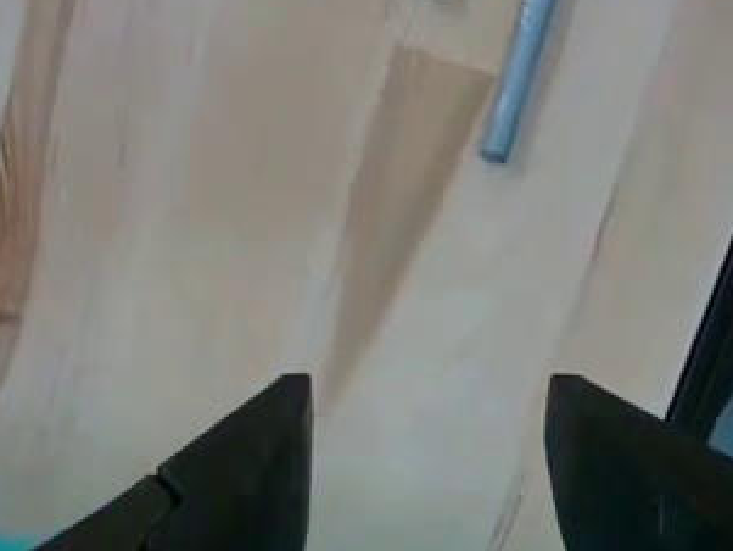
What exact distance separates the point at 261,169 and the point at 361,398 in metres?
0.078

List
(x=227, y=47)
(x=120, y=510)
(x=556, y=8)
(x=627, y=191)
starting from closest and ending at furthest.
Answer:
(x=120, y=510)
(x=227, y=47)
(x=556, y=8)
(x=627, y=191)

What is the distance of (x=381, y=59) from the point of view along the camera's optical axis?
224 millimetres

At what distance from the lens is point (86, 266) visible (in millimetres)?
217

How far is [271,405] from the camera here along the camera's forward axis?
0.310 feet

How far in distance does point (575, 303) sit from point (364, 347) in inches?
2.87

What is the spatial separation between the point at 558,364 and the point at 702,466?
0.190m

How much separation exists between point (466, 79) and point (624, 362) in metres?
0.113

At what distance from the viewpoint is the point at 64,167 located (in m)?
0.209

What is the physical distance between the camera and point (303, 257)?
0.232 metres

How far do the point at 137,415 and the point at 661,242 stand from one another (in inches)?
6.95

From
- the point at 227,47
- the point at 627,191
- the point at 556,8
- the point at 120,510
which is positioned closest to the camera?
the point at 120,510

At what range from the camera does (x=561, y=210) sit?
0.822 ft

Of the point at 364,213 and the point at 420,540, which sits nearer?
the point at 364,213

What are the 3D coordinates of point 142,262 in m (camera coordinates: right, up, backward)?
(-0.062, 0.004, -0.220)

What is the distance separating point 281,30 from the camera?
21.5cm

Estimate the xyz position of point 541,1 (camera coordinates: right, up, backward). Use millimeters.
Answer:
(51, 79, -228)

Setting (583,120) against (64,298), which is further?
(583,120)

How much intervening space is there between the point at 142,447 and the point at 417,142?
12.1 centimetres

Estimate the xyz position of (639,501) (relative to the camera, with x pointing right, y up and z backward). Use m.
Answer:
(0.027, -0.022, -0.077)

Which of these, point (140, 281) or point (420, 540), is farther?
point (420, 540)

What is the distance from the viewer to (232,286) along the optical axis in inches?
9.01

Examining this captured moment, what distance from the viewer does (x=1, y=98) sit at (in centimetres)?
20.1
